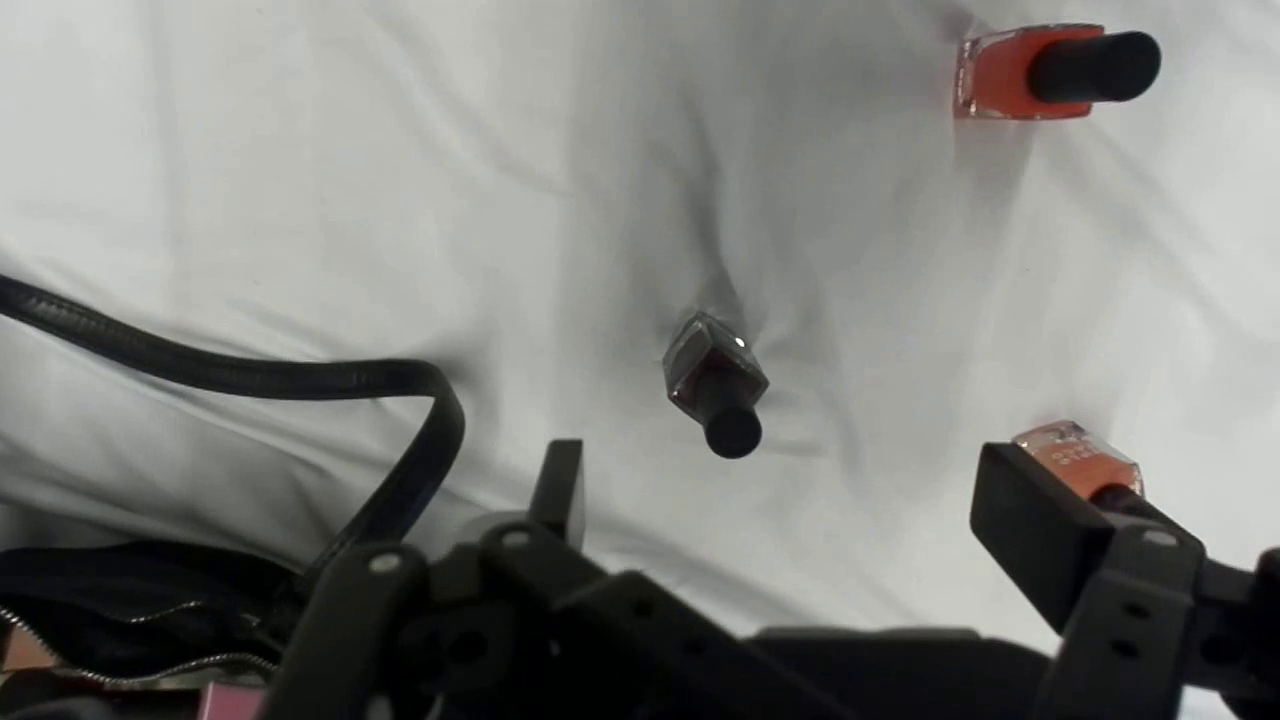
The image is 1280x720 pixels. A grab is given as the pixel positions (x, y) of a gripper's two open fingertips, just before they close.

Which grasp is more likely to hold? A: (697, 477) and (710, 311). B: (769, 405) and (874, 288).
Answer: A

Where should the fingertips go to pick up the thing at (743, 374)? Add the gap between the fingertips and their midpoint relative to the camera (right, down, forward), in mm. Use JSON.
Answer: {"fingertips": [[666, 413], [780, 376]], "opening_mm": 41, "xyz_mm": [27, 10, 250]}

